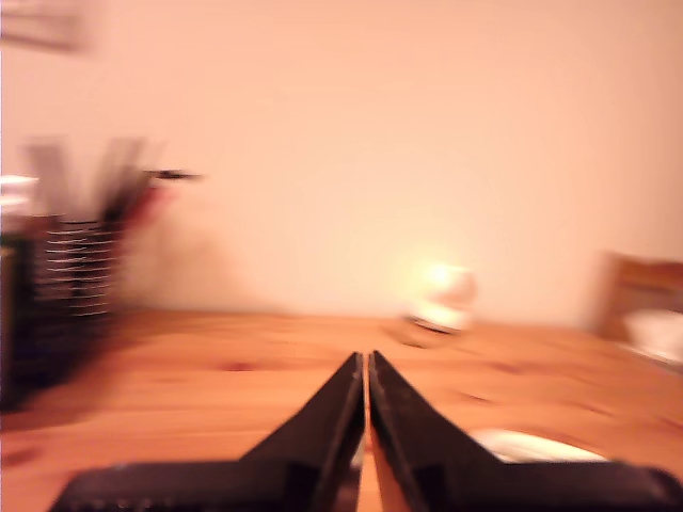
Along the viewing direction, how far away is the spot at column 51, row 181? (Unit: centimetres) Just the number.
75.7
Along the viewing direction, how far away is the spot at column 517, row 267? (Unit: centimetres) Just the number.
102.5
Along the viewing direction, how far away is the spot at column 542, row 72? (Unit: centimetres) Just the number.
91.5
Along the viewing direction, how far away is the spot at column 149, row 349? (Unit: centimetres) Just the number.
69.1
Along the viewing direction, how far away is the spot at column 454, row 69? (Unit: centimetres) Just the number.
87.5
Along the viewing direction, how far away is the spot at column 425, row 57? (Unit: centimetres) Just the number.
85.6
